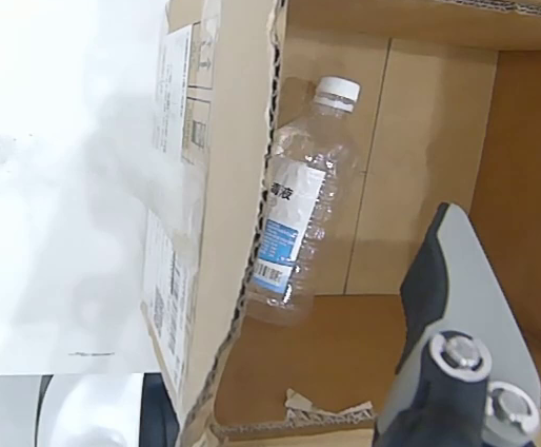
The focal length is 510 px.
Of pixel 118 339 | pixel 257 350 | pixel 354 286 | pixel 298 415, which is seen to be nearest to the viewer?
pixel 298 415

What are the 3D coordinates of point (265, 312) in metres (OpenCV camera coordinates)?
(-0.004, 0.064, 0.375)

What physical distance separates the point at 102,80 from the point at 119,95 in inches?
0.63

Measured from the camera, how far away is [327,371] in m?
0.340

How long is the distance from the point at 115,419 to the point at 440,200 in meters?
0.553

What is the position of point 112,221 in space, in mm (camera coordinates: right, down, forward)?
(-121, -1, 375)

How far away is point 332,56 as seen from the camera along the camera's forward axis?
0.400 meters

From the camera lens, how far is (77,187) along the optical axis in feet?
1.174

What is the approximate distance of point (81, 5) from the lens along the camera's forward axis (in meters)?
0.322

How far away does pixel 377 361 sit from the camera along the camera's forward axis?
0.364 m

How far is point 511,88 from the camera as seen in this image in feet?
1.480

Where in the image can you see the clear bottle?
(308, 193)

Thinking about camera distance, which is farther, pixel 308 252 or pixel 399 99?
pixel 399 99

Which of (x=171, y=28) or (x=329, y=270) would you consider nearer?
(x=171, y=28)

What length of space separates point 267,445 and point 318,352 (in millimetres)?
99

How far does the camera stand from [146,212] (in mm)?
383

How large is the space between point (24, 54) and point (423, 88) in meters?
0.320

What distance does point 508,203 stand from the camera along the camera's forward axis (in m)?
0.455
